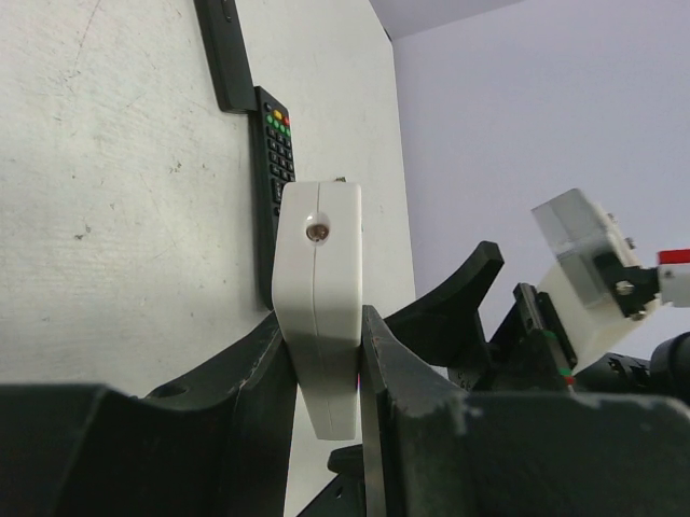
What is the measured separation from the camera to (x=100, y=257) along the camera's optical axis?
8.12 inches

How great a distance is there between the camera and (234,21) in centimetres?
31.3

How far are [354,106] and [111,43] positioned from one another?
416mm

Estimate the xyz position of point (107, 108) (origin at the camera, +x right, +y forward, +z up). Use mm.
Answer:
(-123, 218, 81)

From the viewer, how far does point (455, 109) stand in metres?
0.854

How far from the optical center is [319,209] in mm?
101

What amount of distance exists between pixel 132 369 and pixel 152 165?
0.115 meters

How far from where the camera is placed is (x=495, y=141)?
2.681 feet

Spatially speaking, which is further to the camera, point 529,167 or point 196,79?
point 529,167

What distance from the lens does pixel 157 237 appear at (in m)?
0.241

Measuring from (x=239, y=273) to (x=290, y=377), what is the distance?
201 mm

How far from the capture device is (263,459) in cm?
8.4

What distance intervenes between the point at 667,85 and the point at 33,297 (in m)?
0.923

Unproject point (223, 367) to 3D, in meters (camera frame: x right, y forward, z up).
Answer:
(-0.025, 0.088, -0.022)

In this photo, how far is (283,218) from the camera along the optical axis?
10.1 centimetres

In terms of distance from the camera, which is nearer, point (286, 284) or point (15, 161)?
point (286, 284)

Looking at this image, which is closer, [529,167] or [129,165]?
[129,165]
